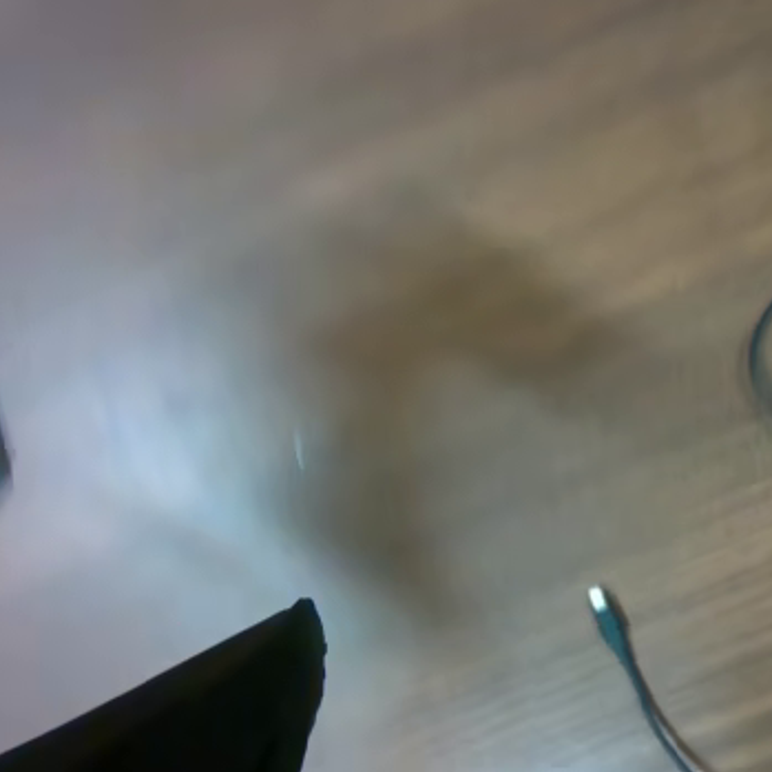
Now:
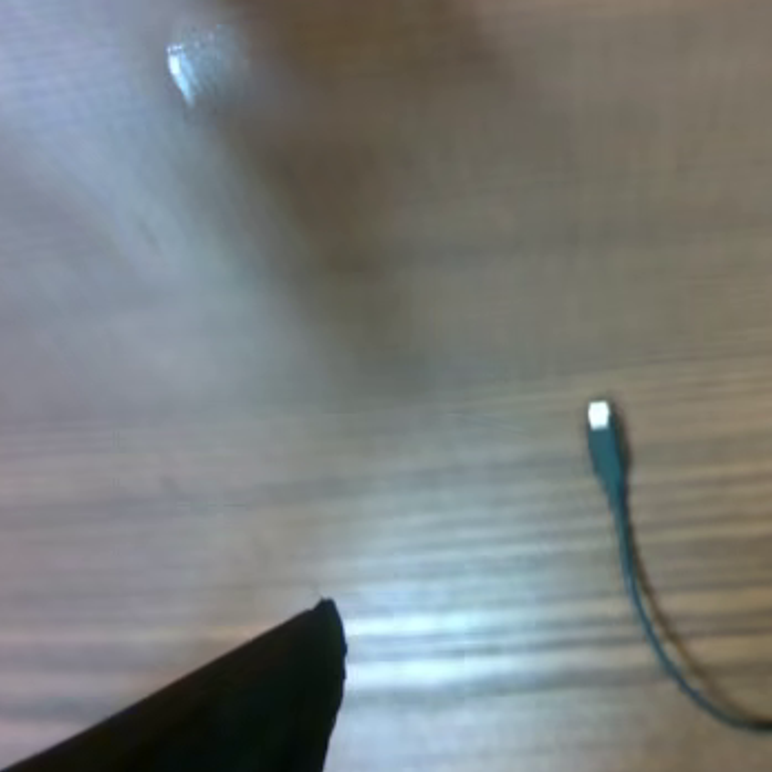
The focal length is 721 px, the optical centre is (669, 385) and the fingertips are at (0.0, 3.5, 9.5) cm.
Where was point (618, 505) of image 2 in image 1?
[627, 663]
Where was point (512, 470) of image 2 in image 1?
[547, 653]
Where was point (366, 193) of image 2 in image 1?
[411, 494]
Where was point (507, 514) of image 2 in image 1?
[550, 688]
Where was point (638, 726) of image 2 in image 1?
out of view
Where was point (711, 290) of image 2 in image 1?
[649, 495]
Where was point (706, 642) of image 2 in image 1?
[722, 756]
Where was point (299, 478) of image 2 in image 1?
[401, 699]
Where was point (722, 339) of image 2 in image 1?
[665, 524]
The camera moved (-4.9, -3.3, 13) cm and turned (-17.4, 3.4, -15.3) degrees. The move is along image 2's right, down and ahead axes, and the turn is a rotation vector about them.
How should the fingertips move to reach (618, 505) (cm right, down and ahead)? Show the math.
In image 1: (627, 663)
Lens distortion: small
Corrected for the turn = (627, 663) rotated by (17.4, -3.4, 15.3) degrees = (548, 410)
Parallax in y = 410 − 505 = -95 px
Pixels from centre = 410 − 385 = 25 px
Depth = (focal length × move down − pixels from centre × move ahead) / parallax = (721 × (-3.3) − 25 × 13) / (-95) = (-2379.3 − 325) / (-95) = -2704.3 / (-95) = 28.5 cm
Right of the camera = (x − centre x) × depth / focal length = (618 − 669) × 28.5 / 721 = -2.0 cm
Down from the camera = (y − centre y) × depth / focal length = (505 − 385) × 28.5 / 721 = 4.7 cm
Offset = (right, down, depth) − fingertips = (-2.0, 4.7, 28.5) − (0.0, 3.5, 9.5) = (-2.0, 1.2, 19.0) cm
Would closing now pinch that exact spot? no
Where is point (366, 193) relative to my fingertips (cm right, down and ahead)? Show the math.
In image 1: (411, 494)
Lens distortion: small
Corrected for the turn = (411, 494) rotated by (17.4, -3.4, 15.3) degrees = (367, 195)
Parallax in y = 195 − 193 = 2 px, too small to triangulate
Depth ≈ 26.1 cm
Right of the camera = (x − centre x) × depth / focal length = (366 − 669) × 26.1 / 721 = -11.0 cm
Down from the camera = (y − centre y) × depth / focal length = (193 − 385) × 26.1 / 721 = -7.0 cm
Offset = (right, down, depth) − fingertips = (-11.0, -7.0, 26.1) − (0.0, 3.5, 9.5) = (-11.0, -10.5, 16.6) cm
Would closing now pinch that exact spot? no
